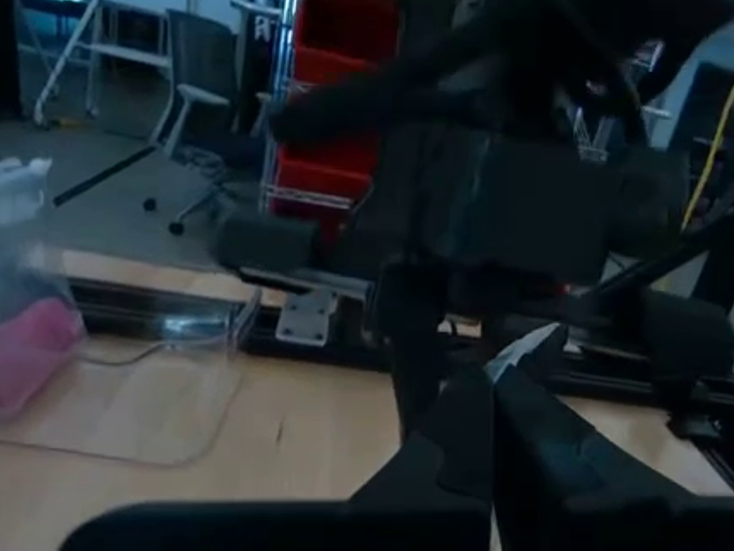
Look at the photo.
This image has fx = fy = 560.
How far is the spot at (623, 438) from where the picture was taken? Close to 0.522 meters.
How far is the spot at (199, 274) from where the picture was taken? Close to 0.668 meters.
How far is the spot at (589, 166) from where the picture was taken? Close to 0.141 meters.
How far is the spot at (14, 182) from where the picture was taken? Close to 0.446 meters.
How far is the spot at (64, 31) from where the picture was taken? Close to 4.329 meters.
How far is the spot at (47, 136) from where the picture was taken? Close to 4.008 meters.
